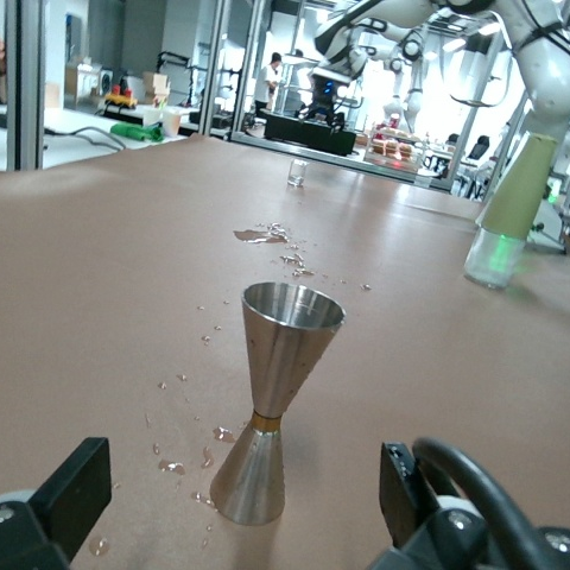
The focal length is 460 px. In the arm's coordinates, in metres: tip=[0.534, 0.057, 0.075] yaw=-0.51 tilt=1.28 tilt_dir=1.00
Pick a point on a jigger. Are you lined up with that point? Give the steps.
Jigger: at (251, 474)
Where the gripper would land if lowered straight down: below the image
Offset right in the image ≈ 0.010 m
Offset up in the image ≈ 0.056 m
Image right, in the arm's axes = (cos(yaw), sin(yaw)) = (cos(-0.51), sin(-0.51)) = (0.873, -0.488)
Image up, in the arm's axes = (-sin(yaw), cos(yaw)) = (0.488, 0.873)
Move = offset right × image right + offset up × image up = 0.010 × (0.873, -0.488) + 0.056 × (0.488, 0.873) = (0.036, 0.044) m
New position = tip + move = (0.534, 0.057) + (0.036, 0.044) = (0.570, 0.101) m
Distance to move = √(0.036² + 0.044²) = 0.057 m
Lined up (within 0.02 m)? 0.057 ≥ 0.02, so no
